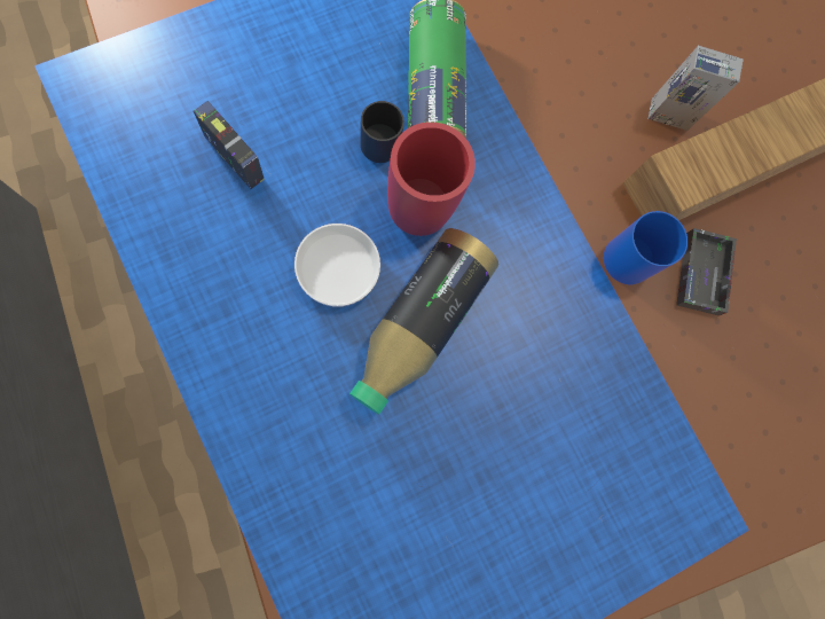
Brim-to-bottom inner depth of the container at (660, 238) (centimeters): 6.2
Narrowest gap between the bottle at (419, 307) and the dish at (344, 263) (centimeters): 2.4
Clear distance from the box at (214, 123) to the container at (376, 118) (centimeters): 9.3
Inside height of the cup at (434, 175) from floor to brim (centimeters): 9.3
